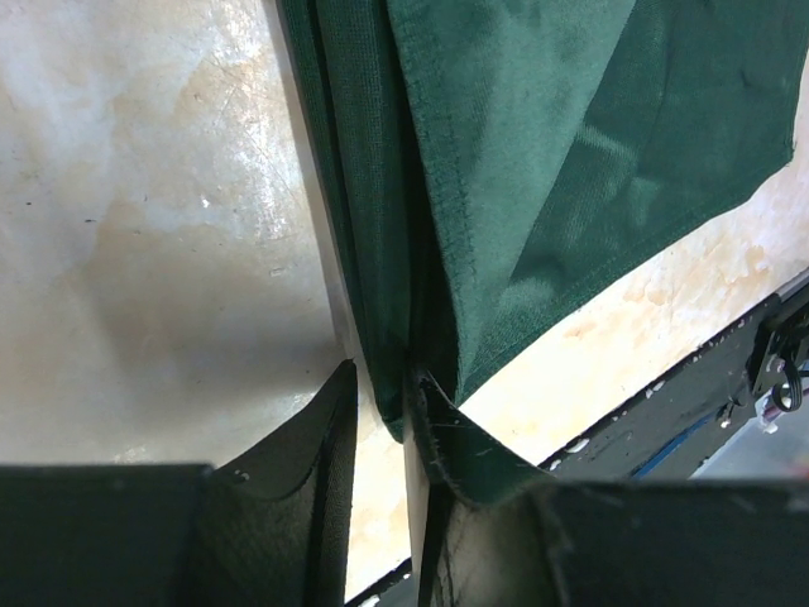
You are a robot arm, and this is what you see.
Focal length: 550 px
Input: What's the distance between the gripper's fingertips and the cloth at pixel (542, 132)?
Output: 8.1 cm.
